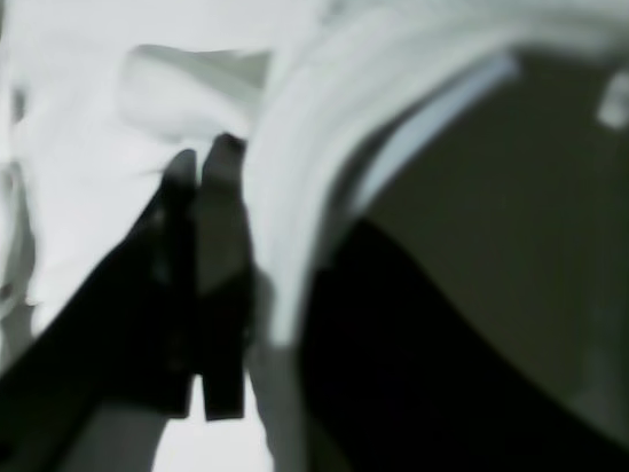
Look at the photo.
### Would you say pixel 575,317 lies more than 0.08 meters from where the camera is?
Yep.

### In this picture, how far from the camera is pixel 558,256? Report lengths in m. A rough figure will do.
0.18

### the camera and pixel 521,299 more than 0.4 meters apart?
Nope.

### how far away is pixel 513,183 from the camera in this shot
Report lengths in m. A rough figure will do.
0.18

